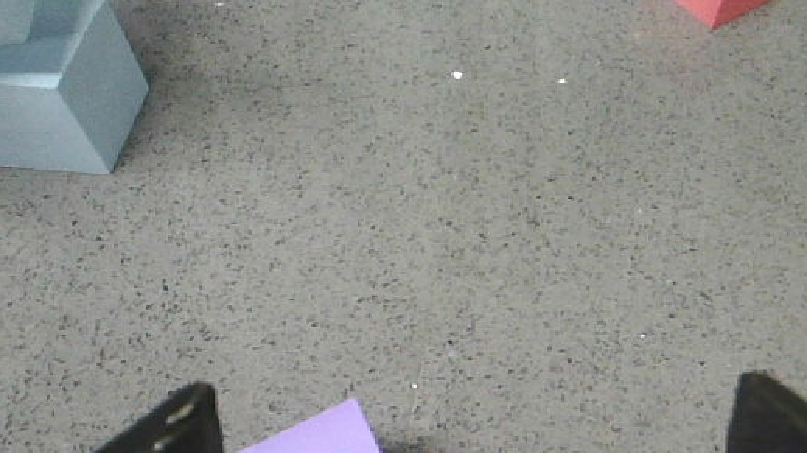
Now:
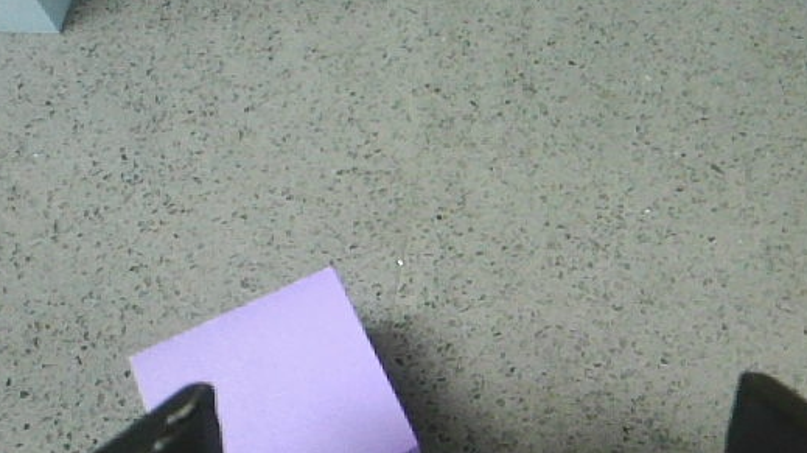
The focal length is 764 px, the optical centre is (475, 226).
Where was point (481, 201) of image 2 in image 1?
[489, 327]
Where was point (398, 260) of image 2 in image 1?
[413, 384]
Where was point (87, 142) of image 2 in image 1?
[133, 274]
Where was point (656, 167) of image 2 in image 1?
[650, 294]
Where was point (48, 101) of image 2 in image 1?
[99, 237]
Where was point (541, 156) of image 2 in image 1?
[544, 284]
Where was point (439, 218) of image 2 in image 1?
[450, 343]
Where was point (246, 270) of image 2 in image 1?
[273, 393]
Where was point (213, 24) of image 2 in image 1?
[249, 164]
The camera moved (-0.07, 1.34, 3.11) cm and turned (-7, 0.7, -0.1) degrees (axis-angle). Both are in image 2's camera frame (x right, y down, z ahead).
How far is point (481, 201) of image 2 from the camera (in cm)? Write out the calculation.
In image 1: (489, 327)
Lens distortion: small
Without the rotation = (489, 327) rotated by (7, -0.7, 0.1) degrees = (479, 233)
Disparity in y = 233 − 201 = 32 px
Pixels from centre = 233 − 226 = 7 px
Depth = (focal length × move down − pixels from centre × move ahead) ÷ disparity = (764 × 1.34 − 7 × 3.11) ÷ 32 = (1023.76 − 21.77) ÷ 32 = 1001.99 ÷ 32 = 31.3 cm
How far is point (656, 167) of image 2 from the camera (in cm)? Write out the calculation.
In image 1: (650, 294)
Lens distortion: small
Without the rotation = (650, 294) rotated by (7, -0.7, 0.1) degrees = (640, 201)
Disparity in y = 201 − 167 = 34 px
Pixels from centre = 201 − 226 = -25 px
Depth = (focal length × move down − pixels from centre × move ahead) ÷ disparity = (764 × 1.34 − (-25) × 3.11) ÷ 34 = (1023.76 − (-77.75)) ÷ 34 = 1101.51 ÷ 34 = 32.4 cm
